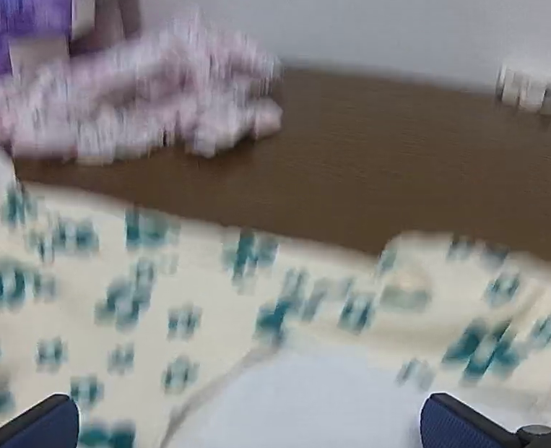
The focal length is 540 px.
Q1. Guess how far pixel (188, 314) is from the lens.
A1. 0.24m

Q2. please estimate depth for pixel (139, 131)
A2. 0.43m

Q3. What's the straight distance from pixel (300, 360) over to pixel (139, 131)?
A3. 0.28m

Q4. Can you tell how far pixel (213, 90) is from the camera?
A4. 0.49m

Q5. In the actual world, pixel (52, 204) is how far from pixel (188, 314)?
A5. 0.13m

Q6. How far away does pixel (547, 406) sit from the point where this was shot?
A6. 0.19m

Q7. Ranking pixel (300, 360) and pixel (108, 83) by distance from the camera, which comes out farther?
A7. Pixel (108, 83)

